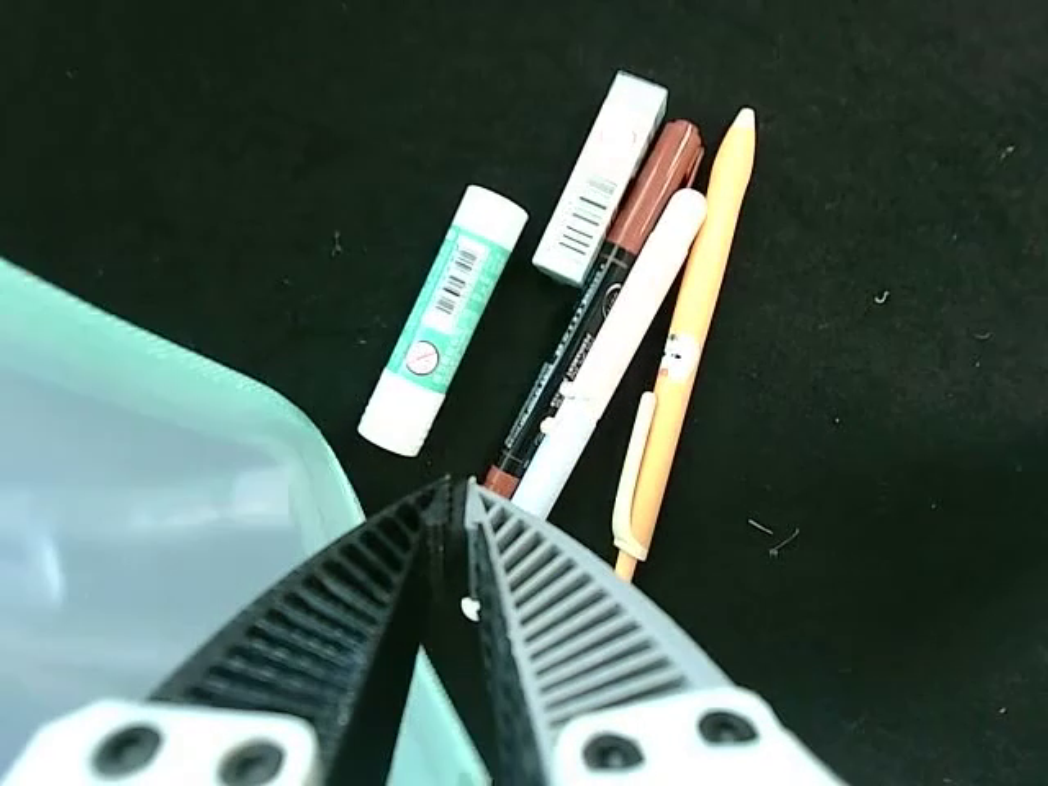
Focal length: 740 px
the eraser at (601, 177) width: 1.7 centimetres
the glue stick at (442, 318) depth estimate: 22.4 centimetres
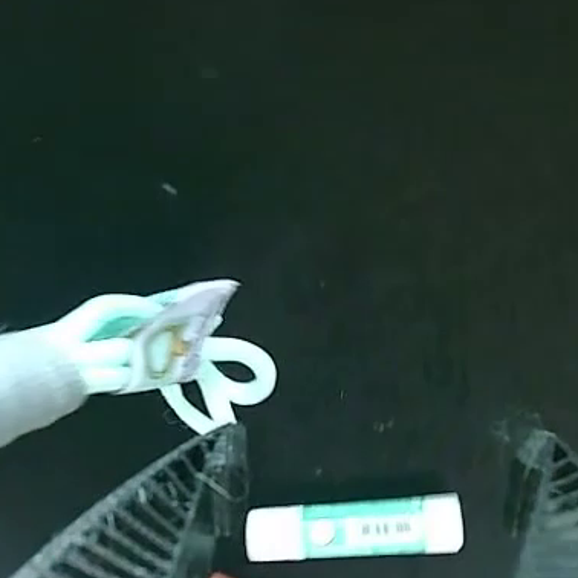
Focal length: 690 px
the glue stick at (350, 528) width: 2.1 centimetres
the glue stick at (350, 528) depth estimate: 27.2 centimetres
